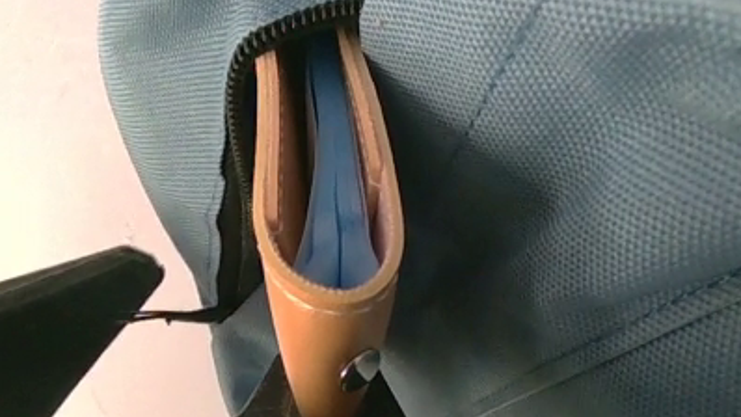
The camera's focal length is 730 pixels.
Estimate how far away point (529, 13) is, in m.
0.087
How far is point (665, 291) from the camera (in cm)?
9.5
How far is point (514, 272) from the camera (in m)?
0.115
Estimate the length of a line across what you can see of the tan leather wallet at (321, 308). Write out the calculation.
Real size ≈ 1.6 cm
Edge pixels: (272, 315), (392, 298)
Apparent size = sqrt((392 - 272)^2 + (315 - 298)^2) = 121 px
